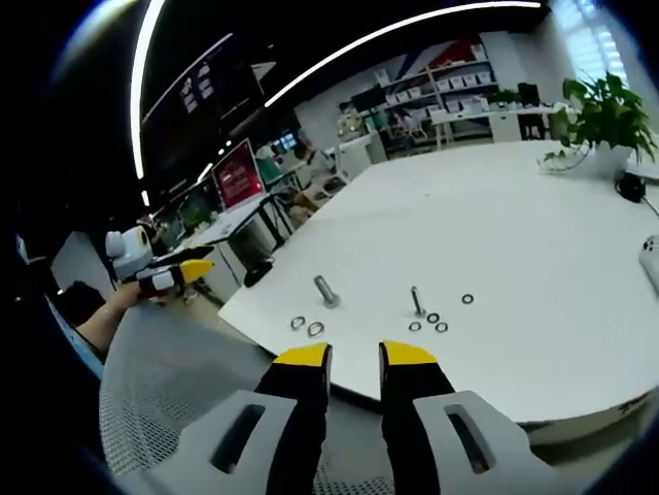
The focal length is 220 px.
Prompt: Which is the more distant of the spot at [492, 299] and the spot at [341, 267]? Answer in JSON.
Response: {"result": "spot at [341, 267]"}

Prompt: In this image, is the thick stud at [326, 292] over 20 centimeters away from the camera? Answer in JSON.
Response: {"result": true}

Prompt: How far is it from the thick stud at [326, 292] over to the spot at [341, 267], in cm? Answer in JSON.
Response: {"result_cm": 12.1}

Prompt: Check: the spot at [452, 381] nearer than 40 centimeters to camera? Answer in JSON.
Response: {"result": true}

